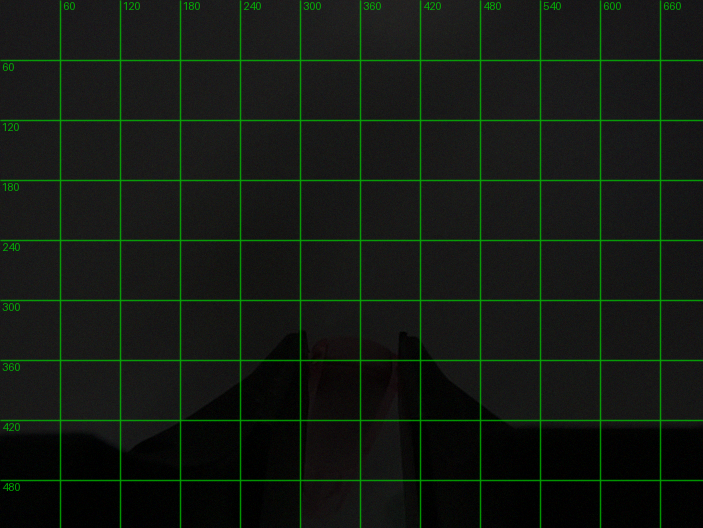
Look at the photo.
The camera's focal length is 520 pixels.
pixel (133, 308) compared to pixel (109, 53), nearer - pixel (109, 53)
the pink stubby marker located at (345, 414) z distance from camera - 0.152 metres
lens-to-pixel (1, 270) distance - 0.205 metres
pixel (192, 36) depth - 0.174 metres
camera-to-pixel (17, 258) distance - 0.203 metres
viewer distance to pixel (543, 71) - 0.174 metres
